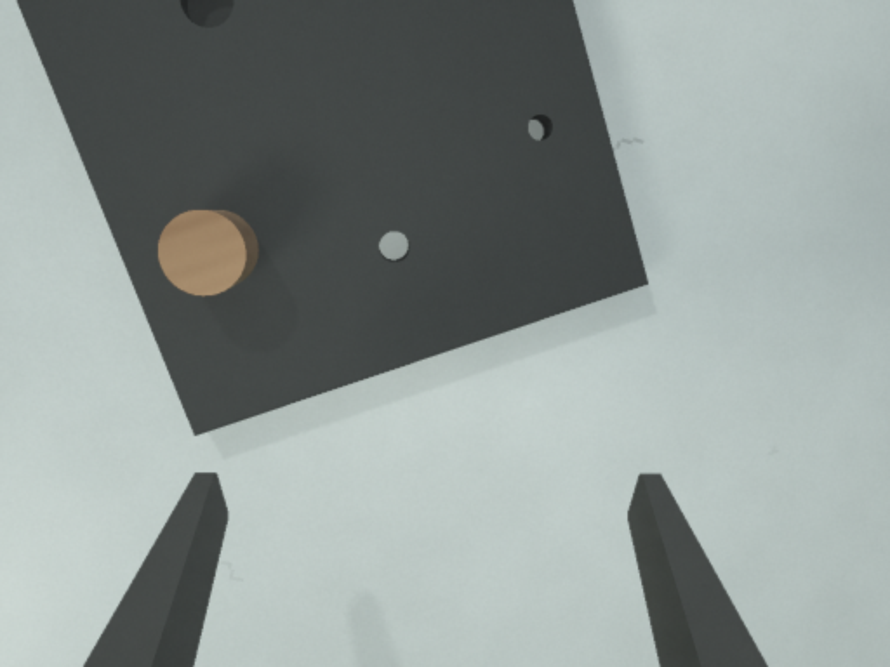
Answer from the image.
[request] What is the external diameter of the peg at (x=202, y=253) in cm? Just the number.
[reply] 1.5
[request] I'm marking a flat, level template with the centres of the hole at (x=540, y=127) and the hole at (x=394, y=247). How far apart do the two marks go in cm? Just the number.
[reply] 3.7
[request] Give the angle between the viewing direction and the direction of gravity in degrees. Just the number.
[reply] 11
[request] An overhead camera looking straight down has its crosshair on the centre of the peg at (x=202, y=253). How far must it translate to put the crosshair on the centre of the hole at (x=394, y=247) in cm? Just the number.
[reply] 3.3
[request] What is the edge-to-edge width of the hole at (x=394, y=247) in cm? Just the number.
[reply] 0.6
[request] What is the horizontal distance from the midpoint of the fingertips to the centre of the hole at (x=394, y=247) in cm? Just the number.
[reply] 3.7
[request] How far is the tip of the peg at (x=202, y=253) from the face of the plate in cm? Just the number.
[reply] 1.4
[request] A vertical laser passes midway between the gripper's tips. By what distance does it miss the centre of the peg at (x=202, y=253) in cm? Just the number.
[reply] 5.3
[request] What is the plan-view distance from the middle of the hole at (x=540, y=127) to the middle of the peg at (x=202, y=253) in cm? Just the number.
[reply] 6.6
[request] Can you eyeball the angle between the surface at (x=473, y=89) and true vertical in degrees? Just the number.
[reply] 90
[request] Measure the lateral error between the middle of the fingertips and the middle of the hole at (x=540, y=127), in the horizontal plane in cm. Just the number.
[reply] 6.5
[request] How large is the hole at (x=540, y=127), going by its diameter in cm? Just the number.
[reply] 0.5
